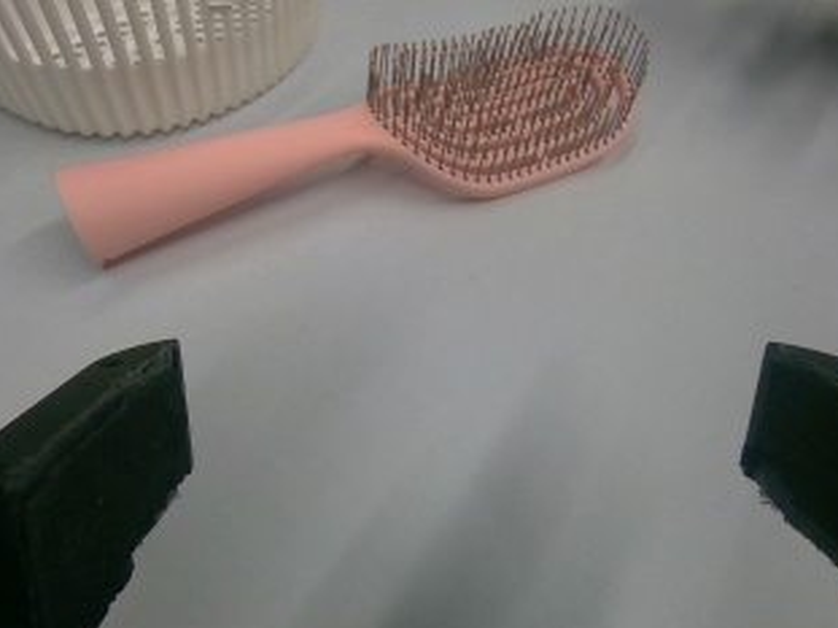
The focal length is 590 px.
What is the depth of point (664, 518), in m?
0.158
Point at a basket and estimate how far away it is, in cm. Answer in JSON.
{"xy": [106, 68], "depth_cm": 19.5}
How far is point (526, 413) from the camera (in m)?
0.173
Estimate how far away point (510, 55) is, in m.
0.259
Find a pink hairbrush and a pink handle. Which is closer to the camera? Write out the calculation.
Pink hairbrush: at (497, 106), depth ≈ 23.9 cm
Pink handle: at (136, 195), depth ≈ 17.6 cm
Depths: 17.6 < 23.9
Answer: pink handle
